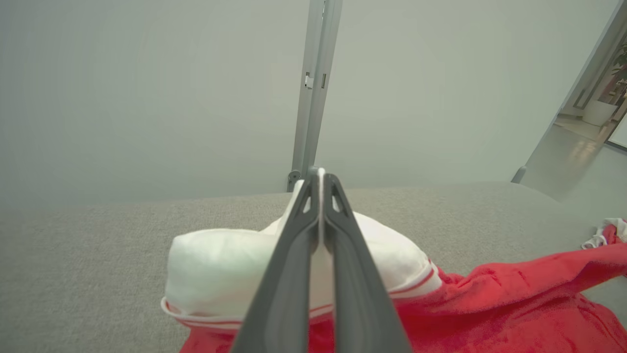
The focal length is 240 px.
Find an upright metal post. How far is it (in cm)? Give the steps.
Location: (314, 97)
Endpoints: (299, 94), (326, 97)
Apparent size = √((326 - 299)² + (97 - 94)²) = 27 px
True size ≈ 6.9 cm
Depth = focal length · true size / apparent size = 240 · 6.9 / 27 = 61.3 cm
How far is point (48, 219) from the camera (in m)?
0.260
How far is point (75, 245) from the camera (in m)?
0.231
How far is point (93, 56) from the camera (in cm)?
42.6
